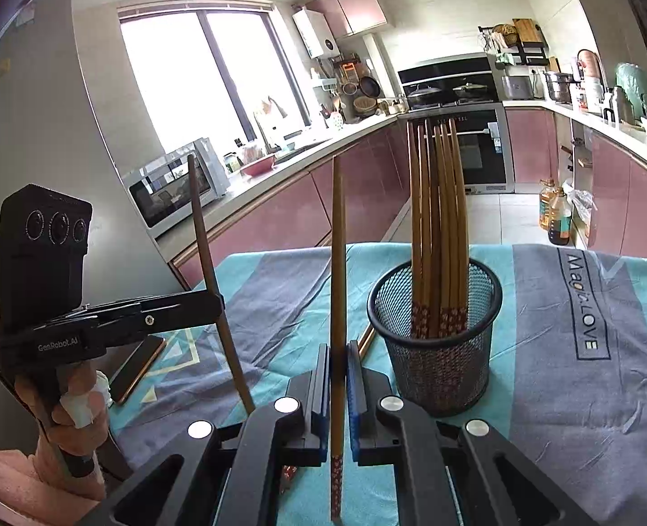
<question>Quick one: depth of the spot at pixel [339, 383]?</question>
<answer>11cm or so.</answer>
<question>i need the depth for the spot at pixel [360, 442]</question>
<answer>About 7cm.</answer>
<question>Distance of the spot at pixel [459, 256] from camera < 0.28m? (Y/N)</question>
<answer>Y</answer>
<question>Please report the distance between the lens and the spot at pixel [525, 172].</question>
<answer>Approximately 176cm.</answer>
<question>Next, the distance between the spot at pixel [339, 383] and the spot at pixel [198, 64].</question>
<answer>205cm</answer>
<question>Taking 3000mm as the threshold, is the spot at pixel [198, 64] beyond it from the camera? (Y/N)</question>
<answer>N</answer>
